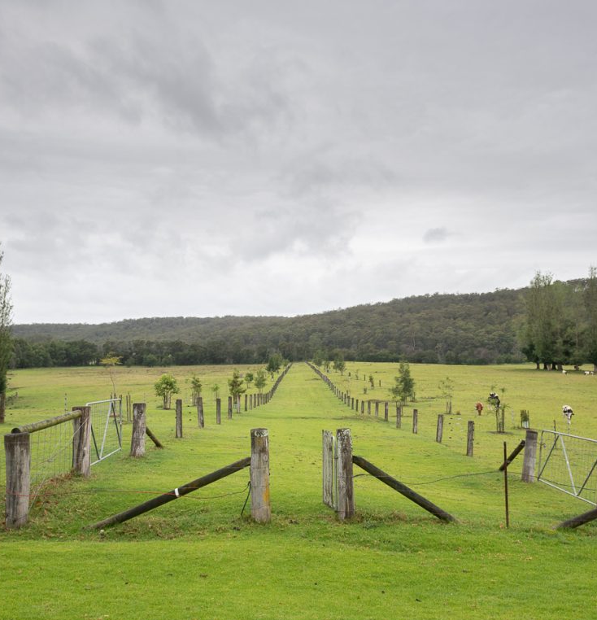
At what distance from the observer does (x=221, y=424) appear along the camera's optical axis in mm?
28501

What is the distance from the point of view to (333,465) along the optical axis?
31.6ft

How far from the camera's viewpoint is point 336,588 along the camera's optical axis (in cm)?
678

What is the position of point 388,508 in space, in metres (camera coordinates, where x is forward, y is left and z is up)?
(9.96, -1.64, -3.62)

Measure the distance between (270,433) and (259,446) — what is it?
578 inches

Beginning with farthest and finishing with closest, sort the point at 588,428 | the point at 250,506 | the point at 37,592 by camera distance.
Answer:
1. the point at 588,428
2. the point at 250,506
3. the point at 37,592

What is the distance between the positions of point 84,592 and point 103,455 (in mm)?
8555

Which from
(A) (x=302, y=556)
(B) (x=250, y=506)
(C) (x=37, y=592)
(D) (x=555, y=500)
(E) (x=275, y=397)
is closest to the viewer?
(C) (x=37, y=592)

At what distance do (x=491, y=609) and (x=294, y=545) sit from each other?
292cm

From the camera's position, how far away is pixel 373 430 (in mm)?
28946

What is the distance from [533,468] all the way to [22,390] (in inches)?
2580

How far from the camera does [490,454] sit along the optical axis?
887 inches

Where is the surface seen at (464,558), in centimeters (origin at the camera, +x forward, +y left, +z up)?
(792, -240, -362)

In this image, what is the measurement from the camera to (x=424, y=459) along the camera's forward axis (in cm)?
1883

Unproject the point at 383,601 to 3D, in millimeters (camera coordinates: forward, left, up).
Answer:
(6455, -1007, -3458)

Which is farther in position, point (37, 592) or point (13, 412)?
point (13, 412)

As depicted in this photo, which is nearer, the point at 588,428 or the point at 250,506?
the point at 250,506

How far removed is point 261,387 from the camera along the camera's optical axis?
69442mm

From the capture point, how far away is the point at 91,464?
13227 mm

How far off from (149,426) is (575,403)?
40.4m

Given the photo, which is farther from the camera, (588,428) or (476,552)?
(588,428)

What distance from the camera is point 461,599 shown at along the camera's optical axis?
659 centimetres

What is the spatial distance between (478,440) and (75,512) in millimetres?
22337
